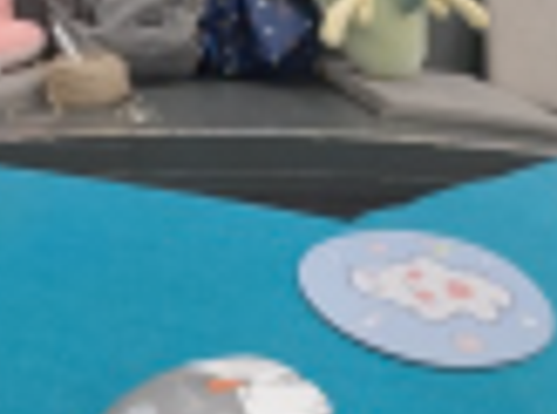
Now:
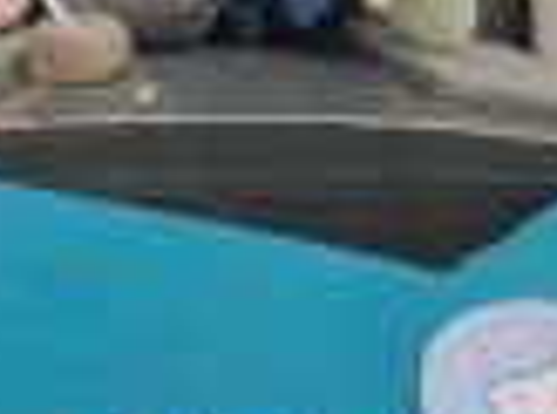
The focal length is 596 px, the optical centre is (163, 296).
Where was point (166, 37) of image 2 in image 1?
[159, 72]
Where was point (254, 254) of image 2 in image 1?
[205, 206]
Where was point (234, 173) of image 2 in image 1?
[207, 174]
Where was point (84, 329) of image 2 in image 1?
[90, 239]
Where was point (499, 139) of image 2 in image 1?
[428, 145]
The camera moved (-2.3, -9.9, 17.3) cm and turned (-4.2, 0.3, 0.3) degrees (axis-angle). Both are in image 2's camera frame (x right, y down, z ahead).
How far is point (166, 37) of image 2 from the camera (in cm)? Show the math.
Match in image 1: (159, 72)
Lens distortion: too large to triangulate
Depth by eye ≈ 93.2 cm
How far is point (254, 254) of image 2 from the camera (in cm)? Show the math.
Match in image 1: (205, 206)
Lens distortion: small
With the camera's turn undone = (205, 206) rotated by (4.2, -0.3, -0.3) degrees = (202, 161)
Shift in y = 161 - 254 = -93 px
Pixels from centre = 161 - 296 = -135 px
Depth = (focal length * move down - pixels from centre * move ahead) / shift = (596 * (-9.9) - (-135) * 17.3) / (-93) = (-5900.4 - (-2335.5)) / (-93) = -3564.9 / (-93) = 38.3 cm
